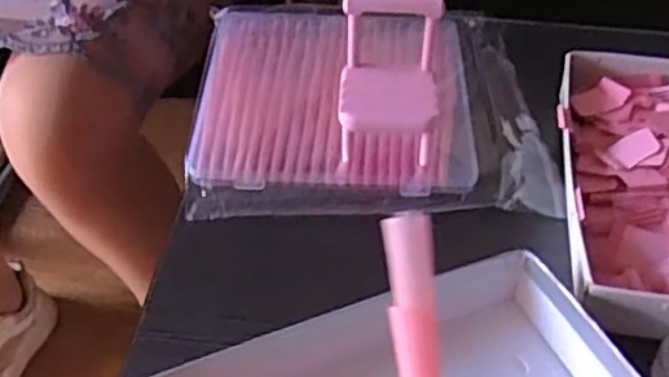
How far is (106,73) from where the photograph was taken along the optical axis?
0.642 metres

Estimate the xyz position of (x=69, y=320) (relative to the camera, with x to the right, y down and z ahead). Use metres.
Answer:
(-0.383, 0.191, 1.135)

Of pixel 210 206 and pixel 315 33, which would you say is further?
pixel 315 33

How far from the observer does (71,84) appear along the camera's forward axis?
2.056 feet

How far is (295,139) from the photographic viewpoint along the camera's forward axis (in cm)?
56.9

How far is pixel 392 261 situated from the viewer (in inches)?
9.19

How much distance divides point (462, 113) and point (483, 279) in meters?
0.170

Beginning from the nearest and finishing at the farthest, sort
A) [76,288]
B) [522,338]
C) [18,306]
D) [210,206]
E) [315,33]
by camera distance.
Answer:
[522,338]
[210,206]
[315,33]
[18,306]
[76,288]

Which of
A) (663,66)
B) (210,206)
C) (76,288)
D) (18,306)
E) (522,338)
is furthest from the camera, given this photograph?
(76,288)

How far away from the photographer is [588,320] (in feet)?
1.350

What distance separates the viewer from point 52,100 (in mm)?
627

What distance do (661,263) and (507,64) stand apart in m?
0.226

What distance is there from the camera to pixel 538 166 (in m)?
0.542

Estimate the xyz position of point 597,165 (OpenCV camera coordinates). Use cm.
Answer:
(17.6, -1.6, 51.8)

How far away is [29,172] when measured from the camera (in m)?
0.642

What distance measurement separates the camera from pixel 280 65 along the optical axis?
624 mm

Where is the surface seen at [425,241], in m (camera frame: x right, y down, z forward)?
(0.027, 0.016, 0.234)

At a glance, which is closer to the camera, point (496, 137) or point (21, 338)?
point (496, 137)

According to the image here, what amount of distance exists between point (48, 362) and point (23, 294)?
112mm

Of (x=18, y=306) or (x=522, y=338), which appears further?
(x=18, y=306)

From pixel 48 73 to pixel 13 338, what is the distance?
0.503 metres

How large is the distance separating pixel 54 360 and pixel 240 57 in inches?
25.83

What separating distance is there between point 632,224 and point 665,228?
0.072 feet
